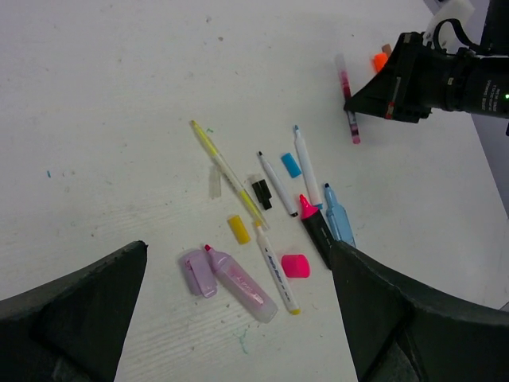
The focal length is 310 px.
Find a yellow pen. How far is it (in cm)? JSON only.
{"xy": [205, 141], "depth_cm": 33.5}
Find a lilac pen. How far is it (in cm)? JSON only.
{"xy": [227, 270], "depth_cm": 30.6}
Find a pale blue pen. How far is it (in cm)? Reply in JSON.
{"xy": [336, 212], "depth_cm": 39.1}
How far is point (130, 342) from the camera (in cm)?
26.6
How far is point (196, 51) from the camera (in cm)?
35.9
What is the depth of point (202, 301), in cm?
30.2
